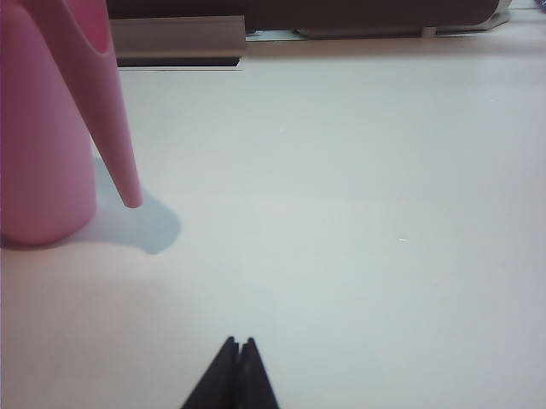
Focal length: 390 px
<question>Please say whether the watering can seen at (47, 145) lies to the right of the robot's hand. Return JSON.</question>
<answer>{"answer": false}</answer>
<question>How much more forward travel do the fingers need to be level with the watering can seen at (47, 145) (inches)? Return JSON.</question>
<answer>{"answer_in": 6.9}</answer>
